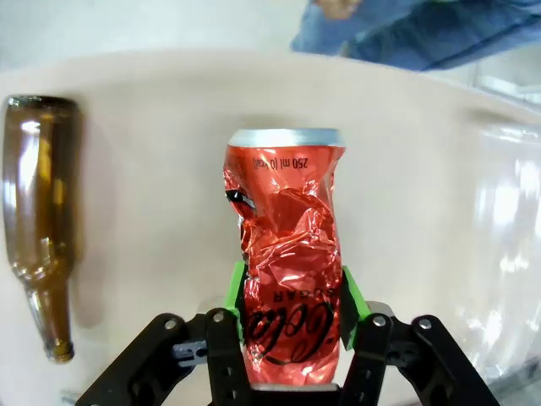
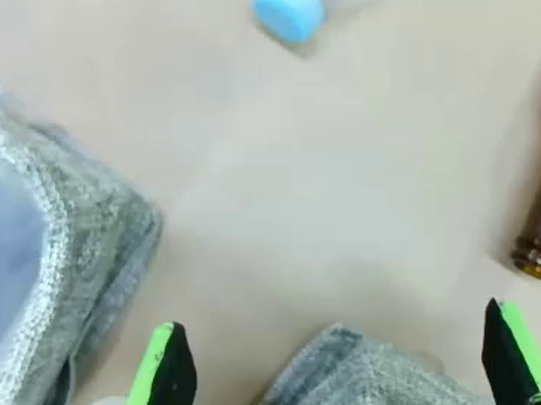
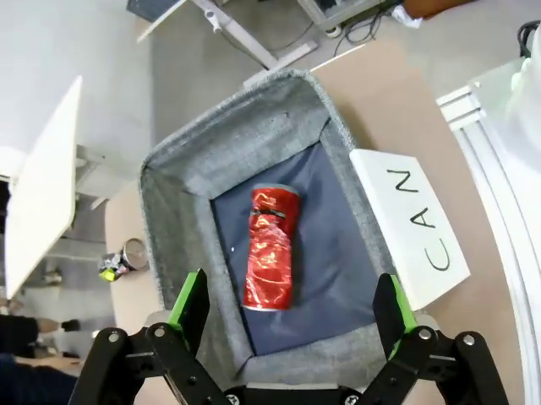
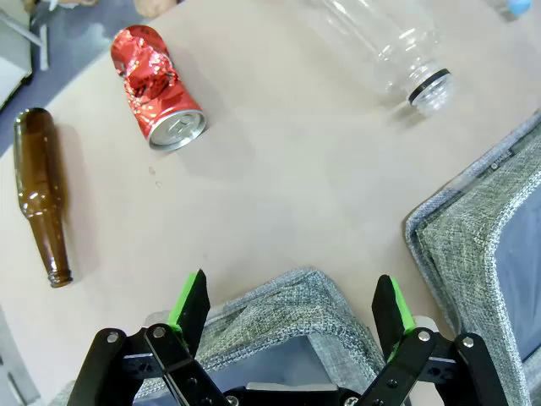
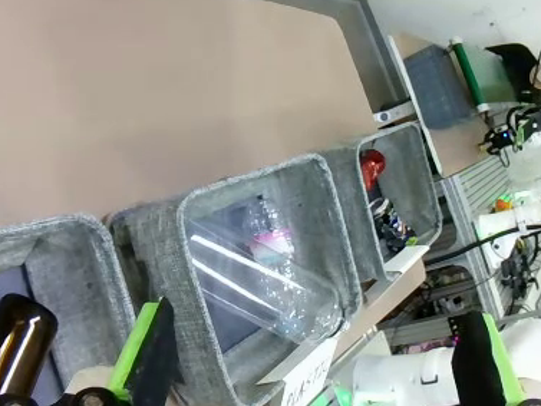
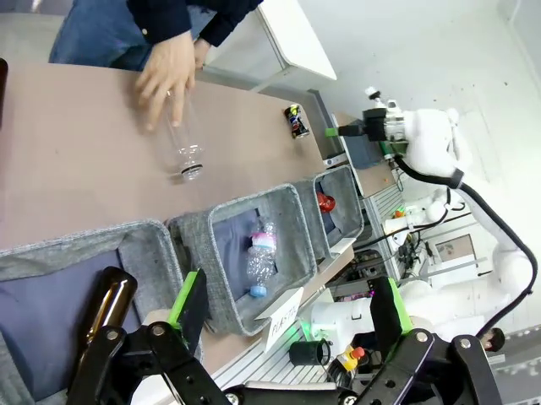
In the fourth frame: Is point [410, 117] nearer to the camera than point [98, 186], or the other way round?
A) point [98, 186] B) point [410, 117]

B)

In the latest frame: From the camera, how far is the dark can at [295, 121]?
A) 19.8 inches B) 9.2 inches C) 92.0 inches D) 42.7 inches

D)

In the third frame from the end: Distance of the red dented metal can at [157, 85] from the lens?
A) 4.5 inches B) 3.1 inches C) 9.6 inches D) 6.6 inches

C)

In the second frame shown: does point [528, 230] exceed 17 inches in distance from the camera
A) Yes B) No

B)

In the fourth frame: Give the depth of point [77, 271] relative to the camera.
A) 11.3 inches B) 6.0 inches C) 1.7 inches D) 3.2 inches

A)

